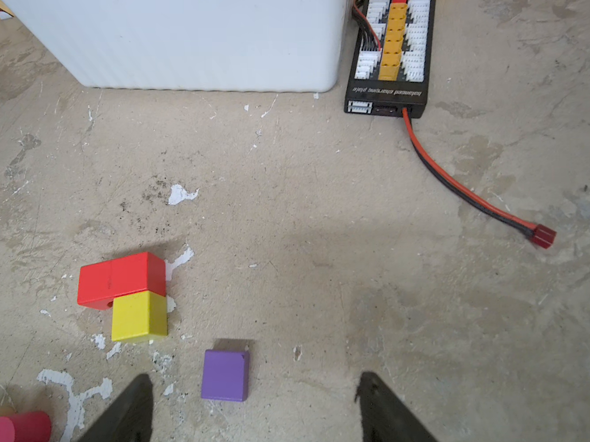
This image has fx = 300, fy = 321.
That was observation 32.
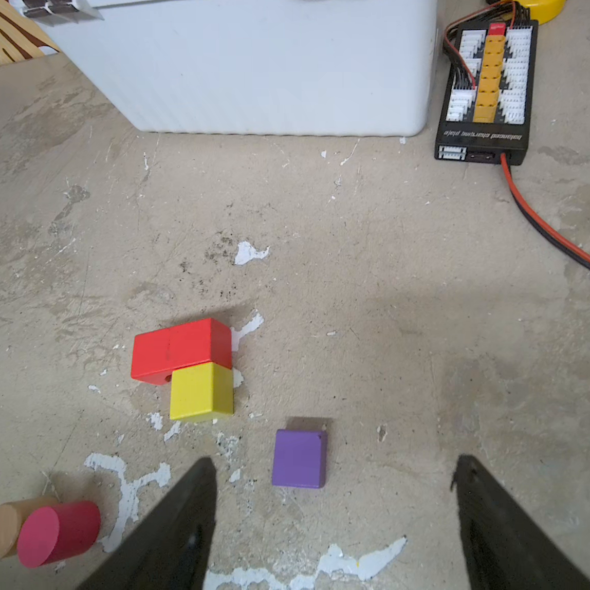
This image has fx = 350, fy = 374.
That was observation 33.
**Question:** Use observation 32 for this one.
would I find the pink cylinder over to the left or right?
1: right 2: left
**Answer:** 2

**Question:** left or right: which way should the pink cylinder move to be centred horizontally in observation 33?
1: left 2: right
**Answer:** 2

